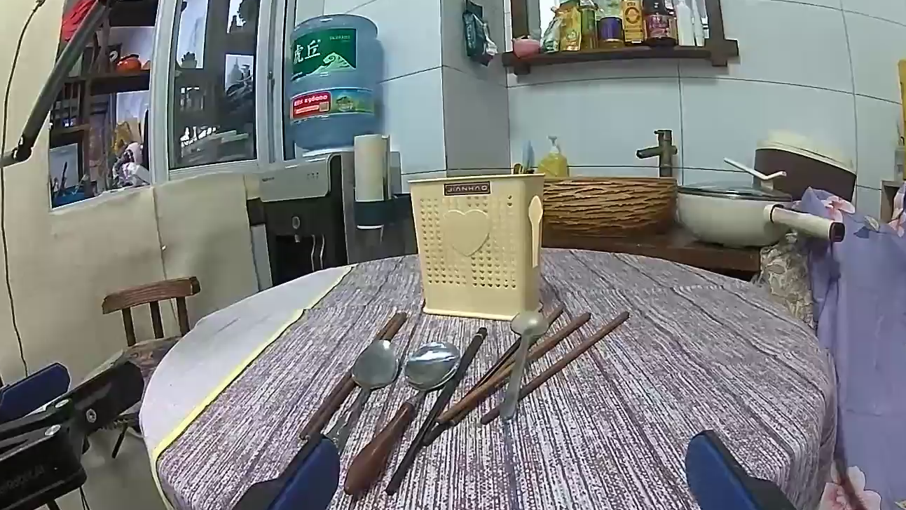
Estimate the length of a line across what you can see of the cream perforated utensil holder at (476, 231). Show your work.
Physical size ≈ 13.6 cm
Edges: (418, 247), (539, 247)
Size in pixels = 539 − 418 = 121 px
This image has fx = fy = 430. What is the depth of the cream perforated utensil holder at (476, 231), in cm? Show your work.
Distance from the camera = focal length × physical size / size in pixels = 430 × 13.6 / 121 = 48.3 cm
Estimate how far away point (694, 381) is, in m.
0.31
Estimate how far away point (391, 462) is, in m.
0.23
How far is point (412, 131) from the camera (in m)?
1.13
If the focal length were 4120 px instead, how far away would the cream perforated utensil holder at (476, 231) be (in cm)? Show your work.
Distance from the camera = focal length × physical size / size in pixels = 4120 × 13.6 / 121 = 463.1 cm
